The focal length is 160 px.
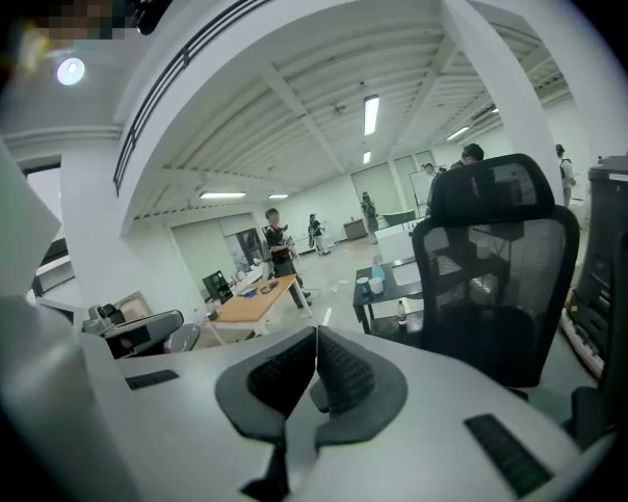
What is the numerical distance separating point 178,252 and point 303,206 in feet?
14.286

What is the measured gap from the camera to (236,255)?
5297mm

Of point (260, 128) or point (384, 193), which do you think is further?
point (384, 193)

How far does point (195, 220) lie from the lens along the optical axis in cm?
393.7

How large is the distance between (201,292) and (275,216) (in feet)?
10.149

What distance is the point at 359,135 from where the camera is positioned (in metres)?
3.001

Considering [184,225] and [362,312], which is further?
[184,225]

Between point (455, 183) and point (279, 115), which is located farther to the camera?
point (279, 115)

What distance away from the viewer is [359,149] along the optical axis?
12.374 ft

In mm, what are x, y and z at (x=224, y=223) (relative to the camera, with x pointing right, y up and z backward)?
(-3161, 946, -5068)

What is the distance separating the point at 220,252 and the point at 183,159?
346.9 centimetres

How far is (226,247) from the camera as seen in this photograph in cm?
498.2

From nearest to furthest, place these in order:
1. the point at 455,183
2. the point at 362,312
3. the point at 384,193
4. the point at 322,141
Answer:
the point at 455,183 < the point at 362,312 < the point at 322,141 < the point at 384,193

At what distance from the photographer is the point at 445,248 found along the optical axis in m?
0.400

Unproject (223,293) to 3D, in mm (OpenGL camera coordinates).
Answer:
(-2353, -1101, -3681)

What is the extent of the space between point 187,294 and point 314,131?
14.640ft

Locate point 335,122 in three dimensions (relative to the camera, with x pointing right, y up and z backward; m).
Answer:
(0.362, 2.265, -2.285)

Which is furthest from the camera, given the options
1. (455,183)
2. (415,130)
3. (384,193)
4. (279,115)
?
(384,193)

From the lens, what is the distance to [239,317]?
5.004 feet

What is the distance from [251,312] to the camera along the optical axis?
5.109 ft

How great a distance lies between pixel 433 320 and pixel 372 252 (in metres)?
3.896

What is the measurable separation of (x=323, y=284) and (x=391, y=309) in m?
1.704

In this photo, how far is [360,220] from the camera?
18.538 ft
